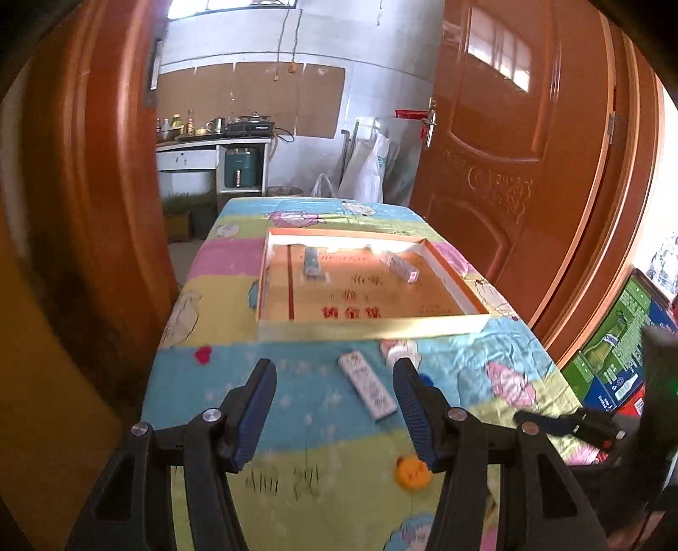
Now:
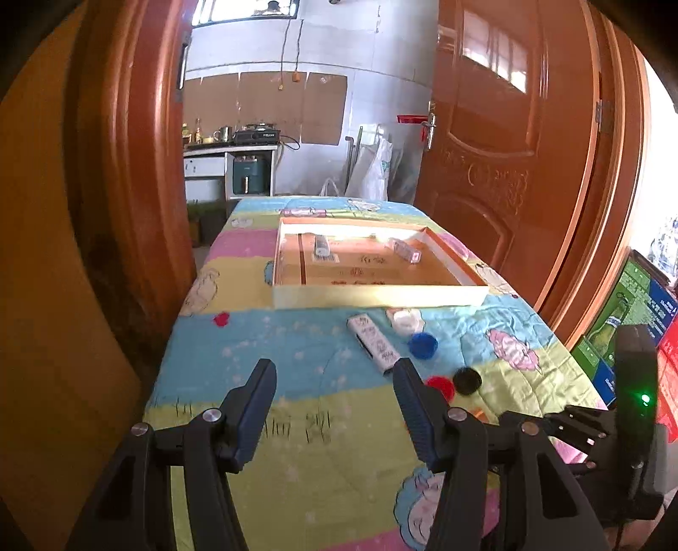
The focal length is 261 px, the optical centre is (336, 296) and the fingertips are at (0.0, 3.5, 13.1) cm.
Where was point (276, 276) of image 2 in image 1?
[261, 303]
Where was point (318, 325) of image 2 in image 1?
[306, 363]
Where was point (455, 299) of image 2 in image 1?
[454, 328]
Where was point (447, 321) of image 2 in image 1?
[445, 355]
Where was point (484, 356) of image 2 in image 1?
[480, 395]
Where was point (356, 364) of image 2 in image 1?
[347, 411]
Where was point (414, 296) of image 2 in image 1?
[411, 326]
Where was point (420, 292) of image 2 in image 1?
[418, 324]
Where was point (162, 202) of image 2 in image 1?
[131, 218]
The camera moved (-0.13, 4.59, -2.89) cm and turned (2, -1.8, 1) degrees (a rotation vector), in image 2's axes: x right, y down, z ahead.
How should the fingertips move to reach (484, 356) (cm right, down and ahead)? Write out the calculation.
Match in image 1: (480, 395)
Lens distortion: too large to triangulate
Depth ≈ 26.3 cm
Right of the camera ≈ 17.2 cm
Down from the camera ≈ 6.9 cm
From the fingertips = (right, down, depth) − fingertips = (17.2, 6.9, 26.3) − (0.0, 3.5, 13.1) = (17.2, 3.4, 13.2) cm
Between the fingers? no
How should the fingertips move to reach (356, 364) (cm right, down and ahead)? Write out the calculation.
Match in image 1: (347, 411)
Lens distortion: too large to triangulate
Depth ≈ 24.7 cm
Right of the camera ≈ 1.9 cm
Down from the camera ≈ 6.6 cm
From the fingertips = (right, down, depth) − fingertips = (1.9, 6.6, 24.7) − (0.0, 3.5, 13.1) = (1.9, 3.1, 11.6) cm
Between the fingers? no
